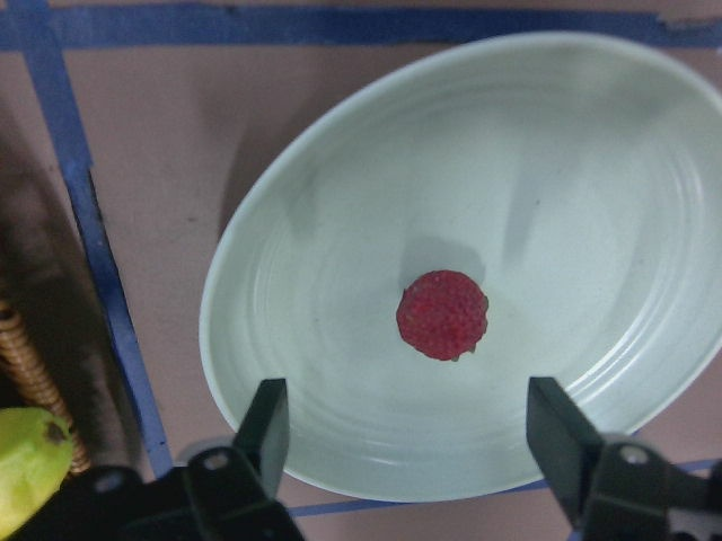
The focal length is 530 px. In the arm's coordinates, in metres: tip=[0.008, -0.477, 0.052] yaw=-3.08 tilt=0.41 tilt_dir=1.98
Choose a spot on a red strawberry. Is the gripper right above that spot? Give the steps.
Red strawberry: at (442, 307)
Spot straight below the gripper: (385, 308)
Gap right in the picture ≈ 0.020 m
Gap up in the picture ≈ 0.004 m
Picture right, in the arm's axes = (cos(yaw), sin(yaw)) = (cos(-3.08), sin(-3.08)) = (-0.998, -0.062)
Picture up, in the arm's axes = (-sin(yaw), cos(yaw)) = (0.062, -0.998)
Move = gap right · picture right + gap up · picture up = 0.020 · (-0.998, -0.062) + 0.004 · (0.062, -0.998) = (-0.020, -0.005) m
Target = tip + move = (0.008, -0.477) + (-0.020, -0.005) = (-0.012, -0.482) m
Distance to move = √((-0.020)² + (-0.005)²) = 0.021 m
Lined up (within 0.02 m)? 0.021 ≥ 0.02, so no
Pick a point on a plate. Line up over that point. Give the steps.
Plate: at (545, 166)
Spot straight below the gripper: (385, 308)
Gap right in the picture ≈ 0.053 m
Gap up in the picture ≈ 0.053 m
Picture right, in the arm's axes = (cos(yaw), sin(yaw)) = (cos(-3.08), sin(-3.08)) = (-0.998, -0.062)
Picture up, in the arm's axes = (-sin(yaw), cos(yaw)) = (0.062, -0.998)
Move = gap right · picture right + gap up · picture up = 0.053 · (-0.998, -0.062) + 0.053 · (0.062, -0.998) = (-0.050, -0.056) m
Target = tip + move = (0.008, -0.477) + (-0.050, -0.056) = (-0.042, -0.533) m
Distance to move = √((-0.050)² + (-0.056)²) = 0.075 m
Lined up before the move (within 0.02 m)? 0.075 ≥ 0.02, so no
